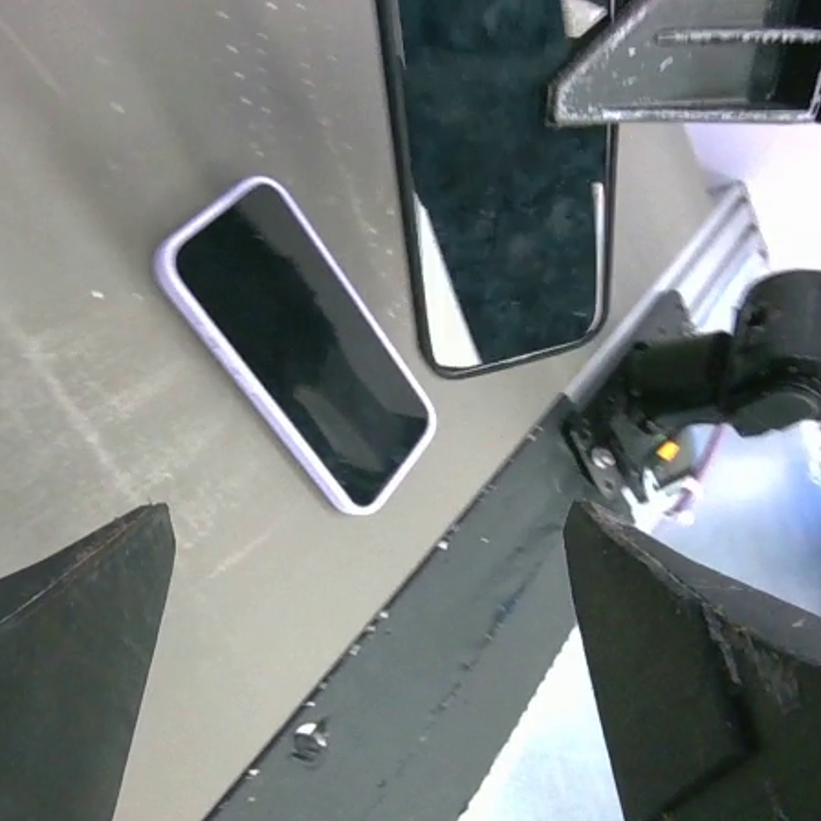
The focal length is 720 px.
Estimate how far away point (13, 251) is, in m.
0.254
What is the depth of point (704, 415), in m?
0.465
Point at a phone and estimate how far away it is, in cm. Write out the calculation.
Position in the image: (248, 272)
Edges: (202, 211), (407, 472)
Size in the image = √((407 - 202)² + (472 - 211)²) = 332 px
True size ≈ 15.4 cm
Distance = focal length × true size / size in the image = 720 × 15.4 / 332 = 33.4 cm
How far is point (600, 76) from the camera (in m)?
0.219
